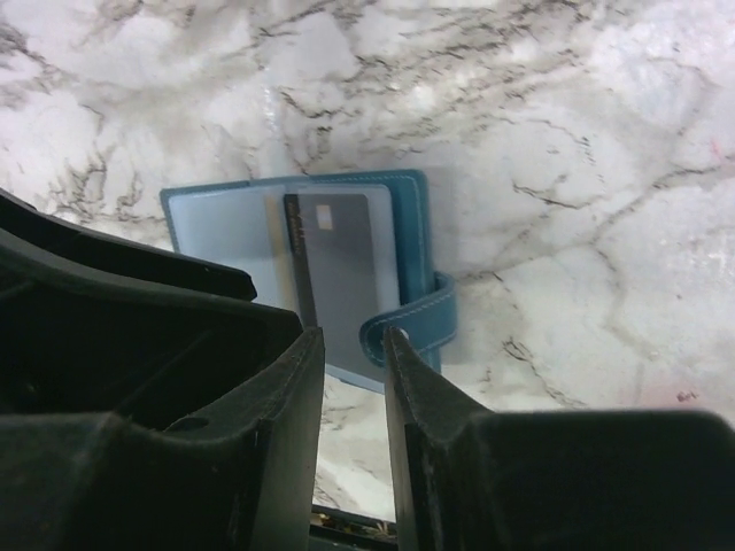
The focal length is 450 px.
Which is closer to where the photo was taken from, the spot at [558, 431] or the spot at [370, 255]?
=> spot at [558, 431]
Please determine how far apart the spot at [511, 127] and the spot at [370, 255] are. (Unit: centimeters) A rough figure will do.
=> 8
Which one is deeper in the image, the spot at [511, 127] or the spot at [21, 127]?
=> spot at [21, 127]
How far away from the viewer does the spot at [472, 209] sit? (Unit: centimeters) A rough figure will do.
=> 19
